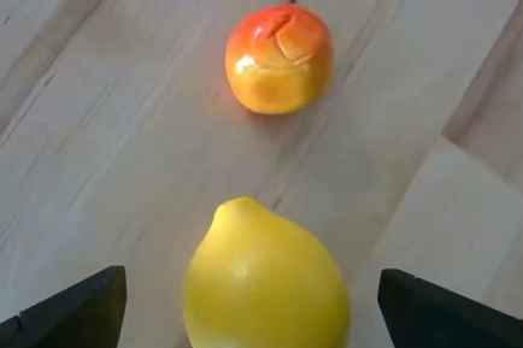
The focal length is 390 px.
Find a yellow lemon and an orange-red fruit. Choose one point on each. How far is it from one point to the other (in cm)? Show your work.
Yellow lemon: at (266, 313), depth: about 9.1 cm
Orange-red fruit: at (278, 58), depth: about 10.8 cm
Offset in the image plane: about 6.7 cm
Depth offset = 10.8 - 9.1 = 1.7 cm
Total distance = sqrt(offset in the image plane^2 + depth offset^2) = sqrt(6.7^2 + 1.7^2) = 6.9 cm
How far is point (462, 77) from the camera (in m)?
0.143
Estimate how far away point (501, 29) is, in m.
0.146
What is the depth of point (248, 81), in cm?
11.5
